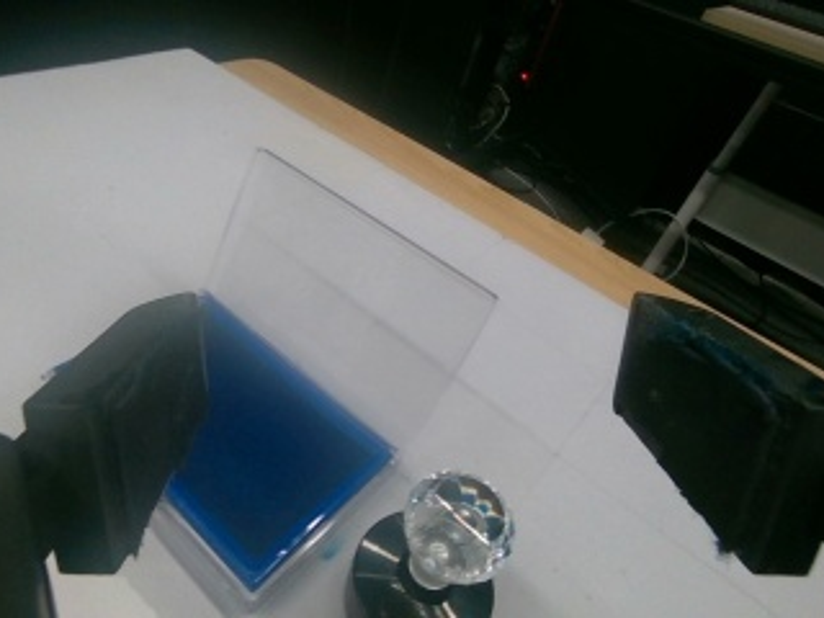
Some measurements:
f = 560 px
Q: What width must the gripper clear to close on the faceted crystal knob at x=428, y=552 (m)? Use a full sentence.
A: In reality, the faceted crystal knob at x=428, y=552 is 0.033 m wide.
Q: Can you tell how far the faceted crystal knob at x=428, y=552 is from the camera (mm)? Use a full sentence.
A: The distance between the lens and the faceted crystal knob at x=428, y=552 is 167 mm.
